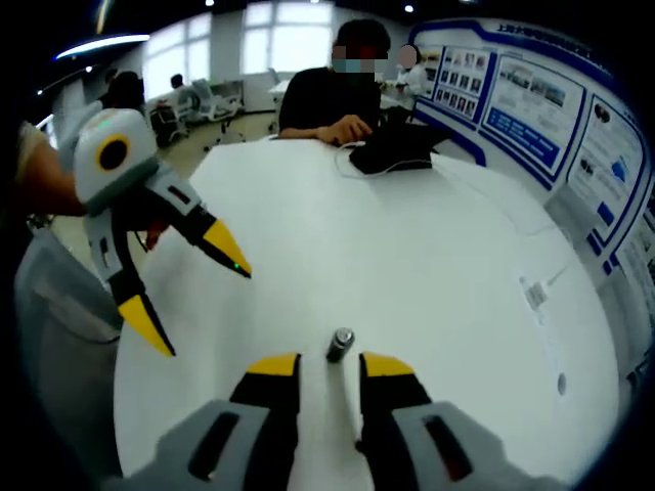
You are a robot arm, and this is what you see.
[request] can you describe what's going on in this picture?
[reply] a gripper with yellow-tipped fingers is lined up near a small metallic cylinder, and a second similar gripper is off to the left. across from it, someone in a dark top sits with a black item and a white cable in front of them. there are more people and chairs in the background, plus blue and white posters along the right wall.
[request] Is the camera more than 70 centimeters away from the point at pixel (394, 153)? (Y/N)
[reply] N.
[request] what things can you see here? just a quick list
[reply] robot grippers, small metal cylinder, white table, people, chairs, wall posters, windows
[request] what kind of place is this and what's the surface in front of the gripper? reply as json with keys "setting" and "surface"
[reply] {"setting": "indoor office or lab", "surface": "white table"}
